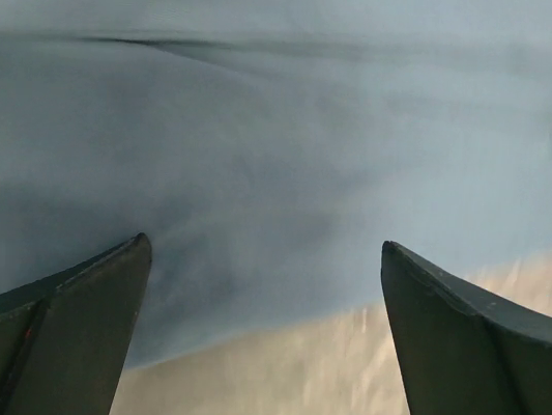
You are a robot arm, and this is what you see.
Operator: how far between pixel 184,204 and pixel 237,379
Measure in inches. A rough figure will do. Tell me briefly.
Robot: Pixel 184,204 and pixel 237,379 sit about 4 inches from each other.
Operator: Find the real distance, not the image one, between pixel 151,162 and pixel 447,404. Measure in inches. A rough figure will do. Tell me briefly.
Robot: The distance of pixel 151,162 from pixel 447,404 is about 5 inches.
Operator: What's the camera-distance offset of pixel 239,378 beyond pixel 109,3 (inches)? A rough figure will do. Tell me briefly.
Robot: Depth-wise, pixel 239,378 exceeds pixel 109,3 by 3 inches.
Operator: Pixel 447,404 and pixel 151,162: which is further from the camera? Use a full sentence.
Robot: Given pixel 447,404 and pixel 151,162, the farther one from the lens is pixel 151,162.
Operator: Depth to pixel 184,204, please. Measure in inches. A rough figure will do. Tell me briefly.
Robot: The photo places pixel 184,204 at a depth of 6 inches.
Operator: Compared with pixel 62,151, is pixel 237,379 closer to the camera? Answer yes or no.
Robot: No.
